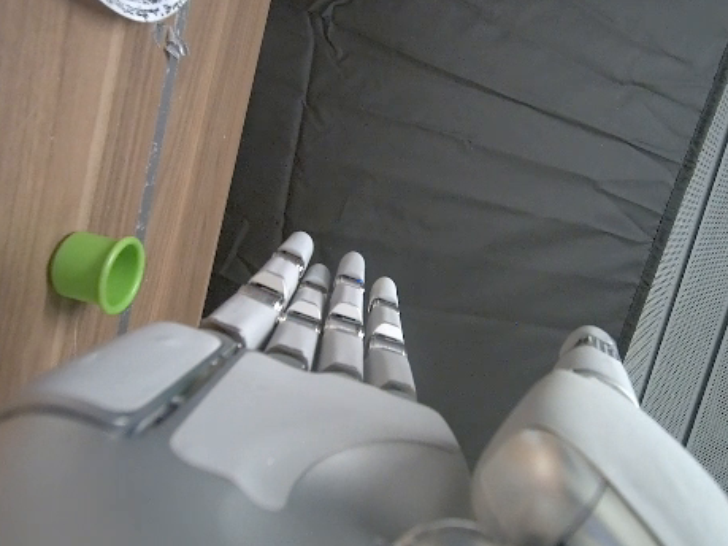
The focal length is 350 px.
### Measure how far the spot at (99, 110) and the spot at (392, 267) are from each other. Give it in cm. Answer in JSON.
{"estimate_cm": 46.2}

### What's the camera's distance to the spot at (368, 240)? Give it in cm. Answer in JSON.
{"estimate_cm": 62.6}

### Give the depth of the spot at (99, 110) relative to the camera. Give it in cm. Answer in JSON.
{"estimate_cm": 24.3}

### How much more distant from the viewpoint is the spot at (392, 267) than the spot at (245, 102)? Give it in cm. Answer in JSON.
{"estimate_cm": 8.7}

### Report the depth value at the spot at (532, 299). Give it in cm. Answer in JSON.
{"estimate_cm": 68.5}

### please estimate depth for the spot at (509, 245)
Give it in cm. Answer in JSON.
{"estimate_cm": 66.2}

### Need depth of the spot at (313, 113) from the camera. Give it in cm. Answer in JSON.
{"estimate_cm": 58.5}

